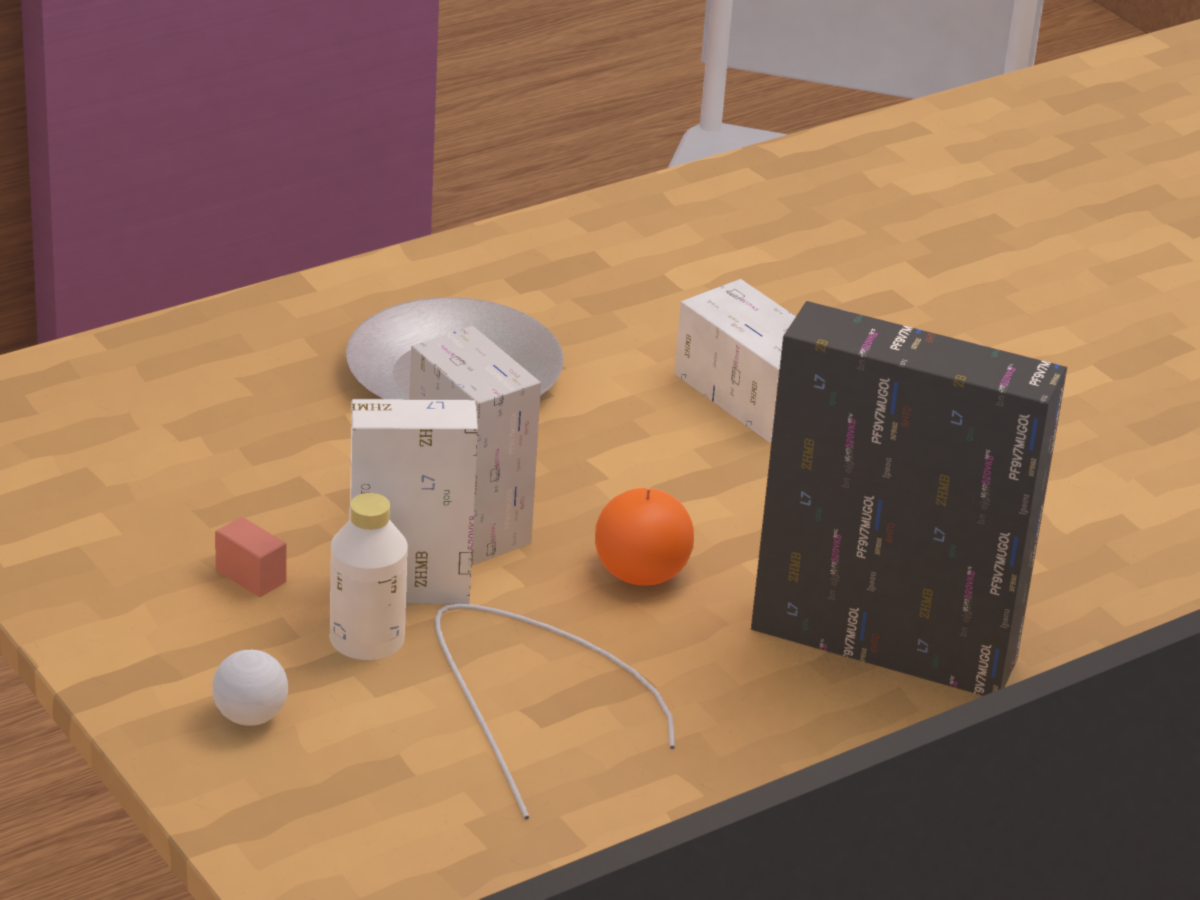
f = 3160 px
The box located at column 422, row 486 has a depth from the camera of 2.45 meters.
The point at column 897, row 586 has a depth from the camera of 2.44 meters.
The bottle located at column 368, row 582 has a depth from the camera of 2.41 meters.
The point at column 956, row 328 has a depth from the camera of 2.91 meters.
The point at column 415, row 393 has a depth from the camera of 2.55 meters.
